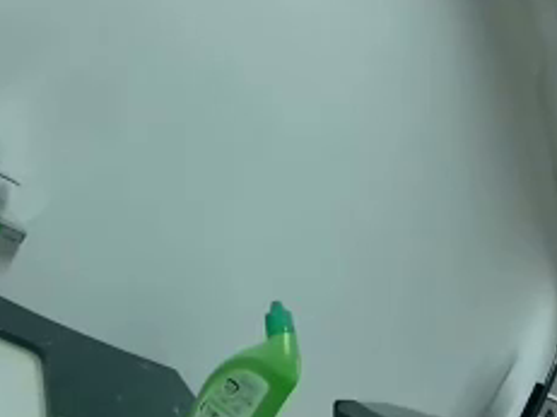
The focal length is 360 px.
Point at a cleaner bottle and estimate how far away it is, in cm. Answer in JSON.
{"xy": [249, 384], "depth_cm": 35.7}
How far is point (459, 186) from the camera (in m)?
1.279
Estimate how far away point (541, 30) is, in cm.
148.5
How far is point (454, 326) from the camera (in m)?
1.510
